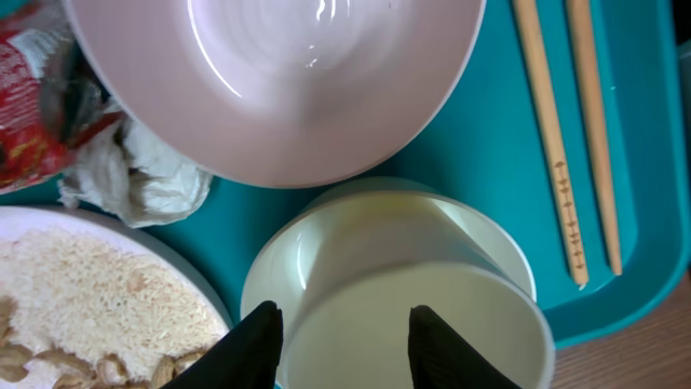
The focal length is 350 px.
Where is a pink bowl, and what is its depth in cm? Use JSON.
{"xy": [280, 75], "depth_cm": 14.7}
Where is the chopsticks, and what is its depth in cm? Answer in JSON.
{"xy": [553, 141], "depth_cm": 15.8}
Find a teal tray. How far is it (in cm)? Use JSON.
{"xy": [653, 129], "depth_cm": 14.7}
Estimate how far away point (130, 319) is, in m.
0.192
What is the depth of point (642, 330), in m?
0.206
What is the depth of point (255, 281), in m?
0.145
